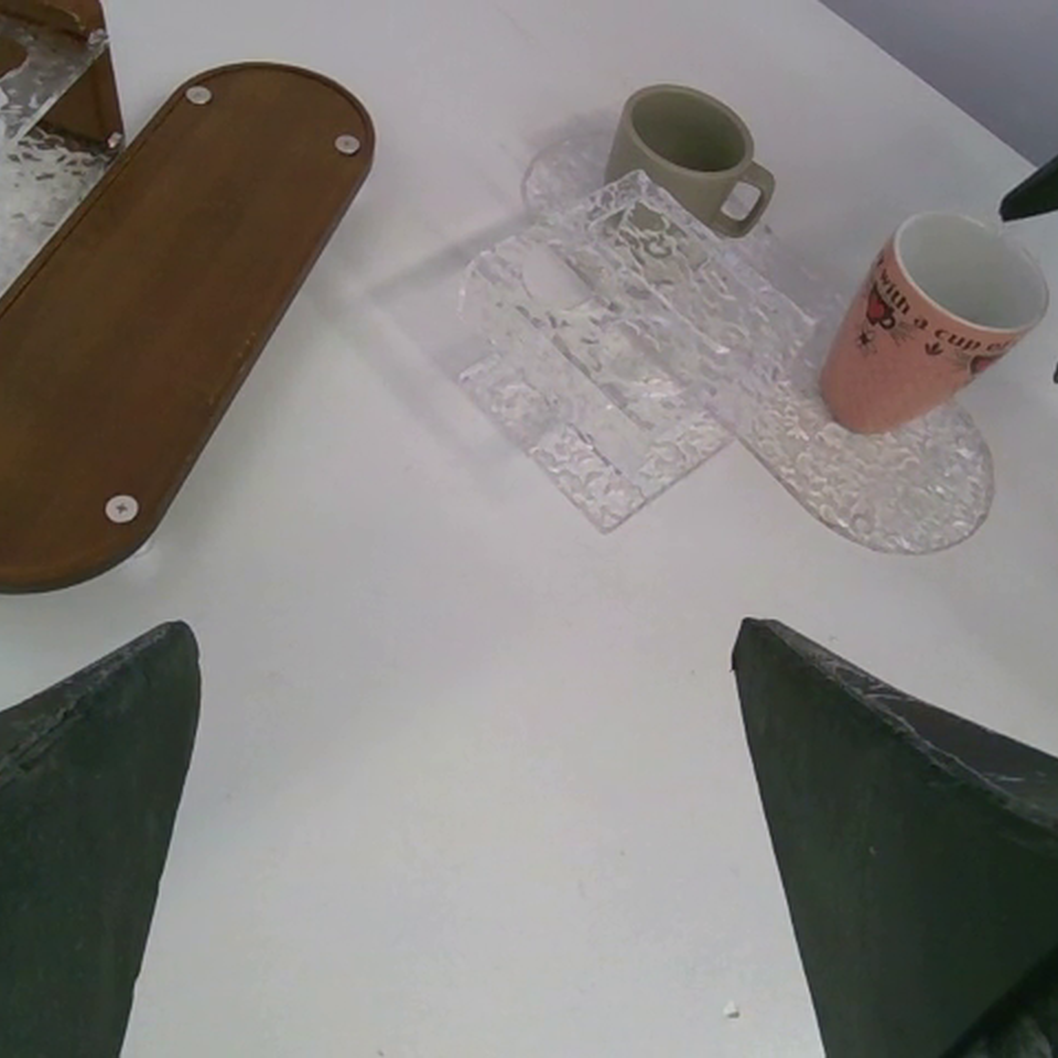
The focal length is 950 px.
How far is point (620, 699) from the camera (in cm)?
36.4
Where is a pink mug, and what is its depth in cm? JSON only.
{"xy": [951, 298], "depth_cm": 40.5}
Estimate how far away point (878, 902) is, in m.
0.098
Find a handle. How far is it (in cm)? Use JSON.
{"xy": [757, 170], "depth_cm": 46.1}
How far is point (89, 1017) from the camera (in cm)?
10.6
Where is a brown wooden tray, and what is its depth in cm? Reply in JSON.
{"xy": [67, 408], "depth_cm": 35.8}
